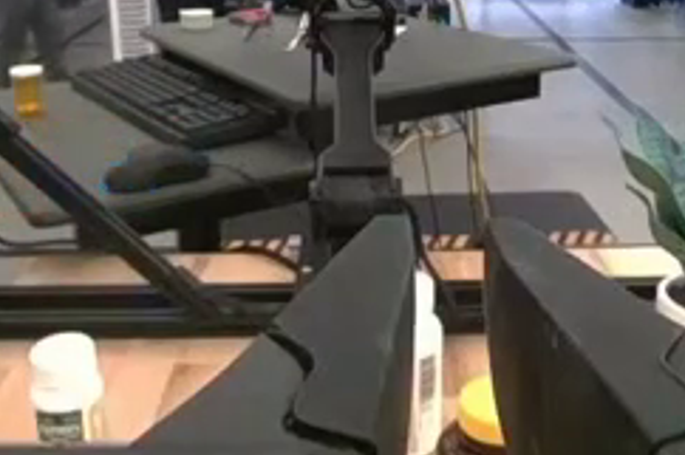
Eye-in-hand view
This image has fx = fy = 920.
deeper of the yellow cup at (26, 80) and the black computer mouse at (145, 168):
yellow cup
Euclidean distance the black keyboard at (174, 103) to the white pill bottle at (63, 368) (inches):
26
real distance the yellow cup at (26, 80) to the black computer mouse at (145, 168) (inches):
15
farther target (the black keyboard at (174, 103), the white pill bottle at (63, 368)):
black keyboard
